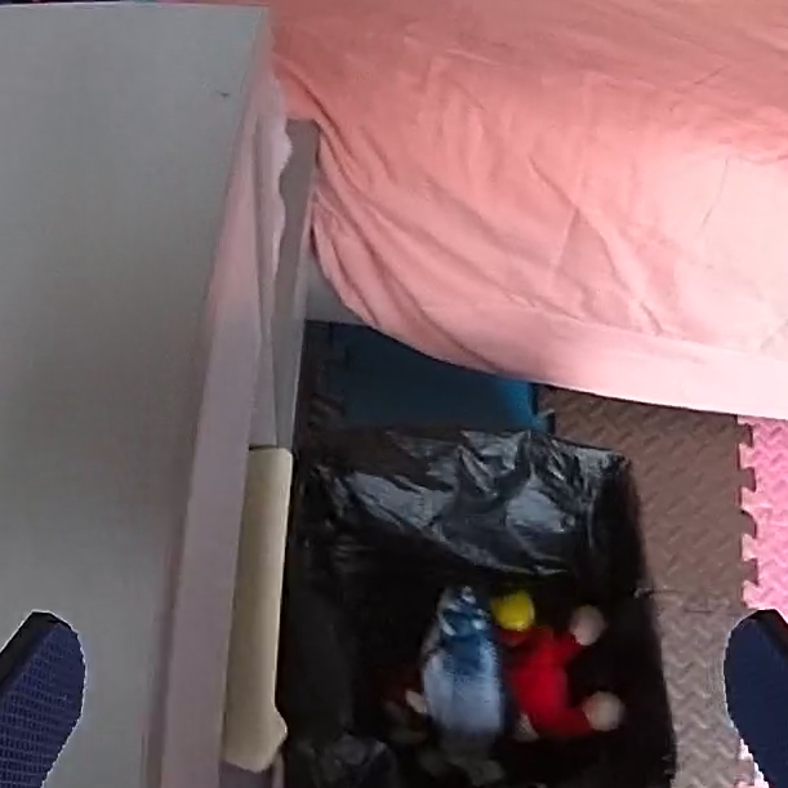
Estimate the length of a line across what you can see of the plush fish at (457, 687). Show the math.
True span ~ 7.8 cm
Endpoints: (422, 694), (501, 679)
Apparent span = sqrt((501 - 422)**2 + (694 - 679)**2) = 80 px
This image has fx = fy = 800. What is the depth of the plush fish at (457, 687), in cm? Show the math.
Depth = focal length * true span / apparent span = 800 * 7.8 / 80 = 78.0 cm
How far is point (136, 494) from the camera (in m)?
0.149
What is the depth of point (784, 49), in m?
0.690
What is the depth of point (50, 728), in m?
0.096
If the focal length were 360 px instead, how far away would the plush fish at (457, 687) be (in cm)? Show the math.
Depth = focal length * true span / apparent span = 360 * 7.8 / 80 = 35.1 cm
